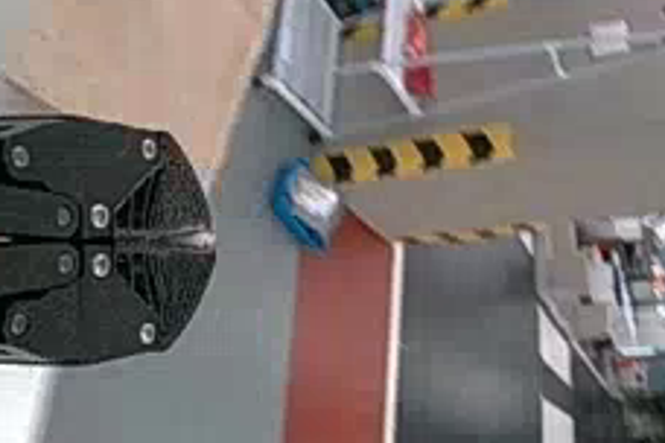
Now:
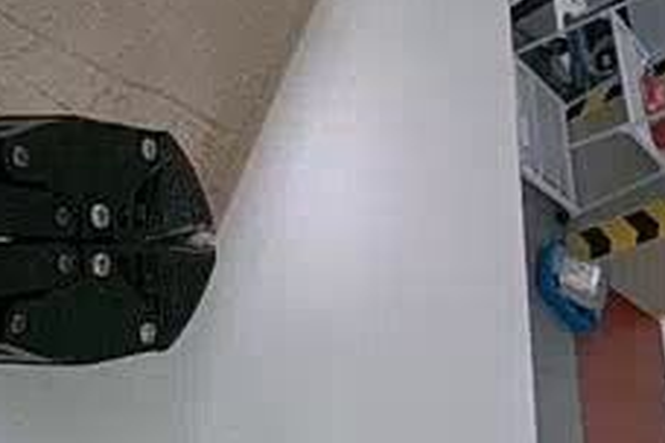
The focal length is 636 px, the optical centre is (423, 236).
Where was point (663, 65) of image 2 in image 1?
[434, 11]
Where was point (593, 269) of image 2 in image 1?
[328, 194]
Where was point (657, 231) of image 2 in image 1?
[395, 168]
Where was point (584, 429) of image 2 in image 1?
[293, 341]
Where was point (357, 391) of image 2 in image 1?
out of view
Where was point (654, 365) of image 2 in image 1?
[380, 286]
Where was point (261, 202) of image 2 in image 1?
out of view
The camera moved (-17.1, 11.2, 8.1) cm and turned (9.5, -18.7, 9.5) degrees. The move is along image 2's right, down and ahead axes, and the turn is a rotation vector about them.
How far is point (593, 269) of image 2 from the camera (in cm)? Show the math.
In image 1: (328, 194)
Lens distortion: small
Without the rotation = (328, 194) rotated by (-9.5, 18.7, -9.5) degrees = (540, 299)
Parallax in x = 540 - 593 = -53 px
Pixels from centre = 540 - 423 = 117 px
Depth = (focal length · move right - pixels from centre · move ahead) / parallax = (636 · (-17.1) - 117 · 8.1) / (-53) = (-10875.6 - 947.7) / (-53) = -11823.3 / (-53) = 223.1 cm
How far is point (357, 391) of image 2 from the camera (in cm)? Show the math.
In image 1: out of view, so can't triangulate
Depth by eye ≈ 32.3 cm
